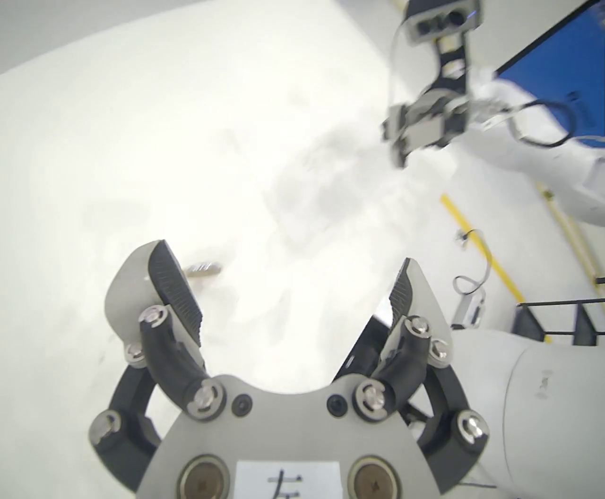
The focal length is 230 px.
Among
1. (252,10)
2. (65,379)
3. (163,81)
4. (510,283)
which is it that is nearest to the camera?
(65,379)

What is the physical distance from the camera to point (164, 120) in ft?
0.995

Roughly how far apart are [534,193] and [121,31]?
12.489 ft

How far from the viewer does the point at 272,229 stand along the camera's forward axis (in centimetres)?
33.9

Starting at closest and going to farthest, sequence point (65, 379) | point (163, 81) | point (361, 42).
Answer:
point (65, 379), point (163, 81), point (361, 42)

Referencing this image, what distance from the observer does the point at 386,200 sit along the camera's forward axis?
17.79 inches

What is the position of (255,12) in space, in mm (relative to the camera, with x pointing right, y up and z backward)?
(-74, 458, -407)

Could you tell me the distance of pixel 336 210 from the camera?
1.290ft

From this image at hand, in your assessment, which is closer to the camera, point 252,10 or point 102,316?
point 102,316

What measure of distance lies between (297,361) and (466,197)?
7.136 ft

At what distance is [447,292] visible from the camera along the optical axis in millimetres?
1552

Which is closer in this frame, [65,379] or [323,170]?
[65,379]

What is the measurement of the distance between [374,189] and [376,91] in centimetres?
25.7

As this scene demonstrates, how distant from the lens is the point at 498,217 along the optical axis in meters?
2.005

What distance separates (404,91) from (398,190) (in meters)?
0.299

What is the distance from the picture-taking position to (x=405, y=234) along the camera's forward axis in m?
0.461

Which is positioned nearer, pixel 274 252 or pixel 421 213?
pixel 274 252

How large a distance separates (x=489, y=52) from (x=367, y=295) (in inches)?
125.21

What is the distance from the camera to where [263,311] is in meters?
0.312

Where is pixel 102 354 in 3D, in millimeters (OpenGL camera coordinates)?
(-207, -113, -232)

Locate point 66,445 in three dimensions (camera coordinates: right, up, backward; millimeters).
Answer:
(-233, -200, -202)

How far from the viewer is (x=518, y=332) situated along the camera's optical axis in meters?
1.712

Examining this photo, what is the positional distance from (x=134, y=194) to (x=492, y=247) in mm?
2493
